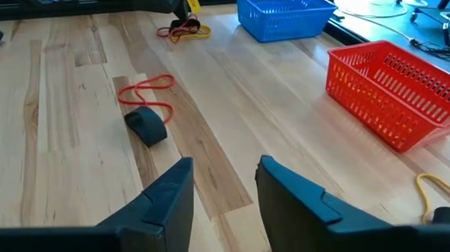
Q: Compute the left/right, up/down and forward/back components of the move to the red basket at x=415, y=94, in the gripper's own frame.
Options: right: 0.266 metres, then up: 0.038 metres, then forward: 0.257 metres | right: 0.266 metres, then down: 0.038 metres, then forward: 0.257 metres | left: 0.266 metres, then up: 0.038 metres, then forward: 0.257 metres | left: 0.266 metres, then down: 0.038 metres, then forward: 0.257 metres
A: right: 0.266 metres, then down: 0.038 metres, then forward: 0.257 metres
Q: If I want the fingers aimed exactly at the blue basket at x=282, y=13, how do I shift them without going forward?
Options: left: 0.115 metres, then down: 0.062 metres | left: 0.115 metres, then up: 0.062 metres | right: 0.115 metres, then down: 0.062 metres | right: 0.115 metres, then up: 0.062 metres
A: right: 0.115 metres, then up: 0.062 metres
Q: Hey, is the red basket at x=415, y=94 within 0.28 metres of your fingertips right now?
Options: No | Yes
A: No
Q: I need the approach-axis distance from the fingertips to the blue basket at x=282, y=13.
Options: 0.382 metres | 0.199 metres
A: 0.382 metres
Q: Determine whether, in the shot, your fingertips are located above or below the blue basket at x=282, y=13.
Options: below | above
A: below
